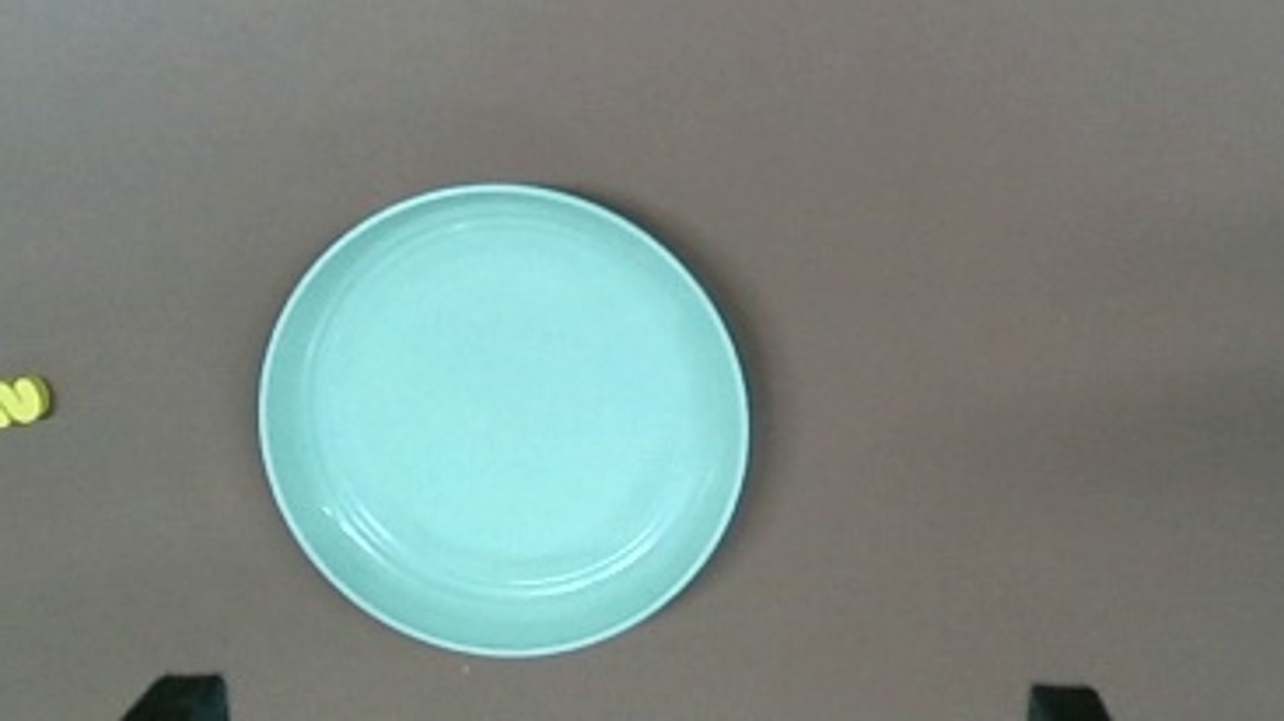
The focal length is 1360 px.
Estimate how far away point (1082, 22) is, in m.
0.542
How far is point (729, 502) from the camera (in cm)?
55.4
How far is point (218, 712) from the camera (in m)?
0.149
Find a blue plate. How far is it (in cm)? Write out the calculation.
Position in the image: (505, 418)
Endpoints: (260, 420), (746, 420)
Size in pixels = 746 - 260 = 486 px
Real size ≈ 19.9 cm
Depth = focal length * real size / size in pixels = 1360 * 19.9 / 486 = 55.7 cm
